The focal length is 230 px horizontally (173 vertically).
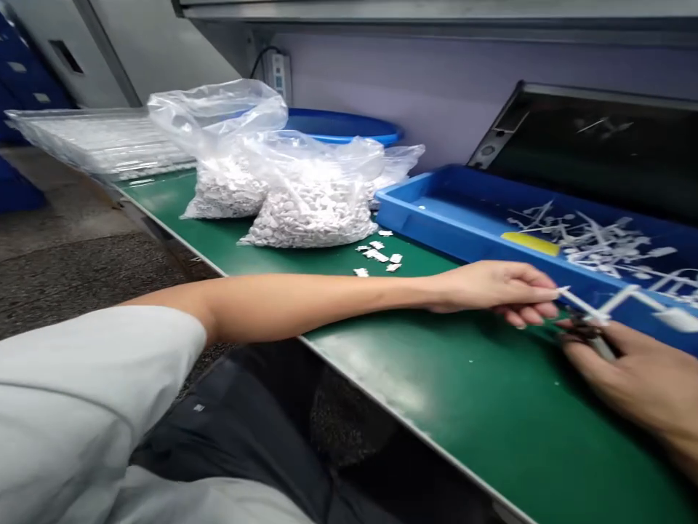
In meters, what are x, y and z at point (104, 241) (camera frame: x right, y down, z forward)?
(-1.681, -0.185, 1.474)

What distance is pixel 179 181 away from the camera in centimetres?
50.7

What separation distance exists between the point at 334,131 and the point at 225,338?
2.422ft

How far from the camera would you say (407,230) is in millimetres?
406

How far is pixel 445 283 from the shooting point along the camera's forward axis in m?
0.238

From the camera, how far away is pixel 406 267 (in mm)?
350

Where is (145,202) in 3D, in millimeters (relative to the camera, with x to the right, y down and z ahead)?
(-450, -173, 480)

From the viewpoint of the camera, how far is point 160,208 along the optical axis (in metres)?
0.481

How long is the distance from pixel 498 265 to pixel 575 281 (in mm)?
142

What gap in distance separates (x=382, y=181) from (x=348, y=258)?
0.839 feet

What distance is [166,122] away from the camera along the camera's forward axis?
0.270 metres

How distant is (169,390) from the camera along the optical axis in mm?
131

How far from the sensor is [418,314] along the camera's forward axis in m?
0.277

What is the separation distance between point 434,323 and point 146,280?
1.703 metres

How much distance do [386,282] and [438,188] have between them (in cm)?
52.1

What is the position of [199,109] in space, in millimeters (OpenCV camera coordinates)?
(-215, -289, 319)

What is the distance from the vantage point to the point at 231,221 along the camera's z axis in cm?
38.4

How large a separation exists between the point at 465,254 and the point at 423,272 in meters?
0.088
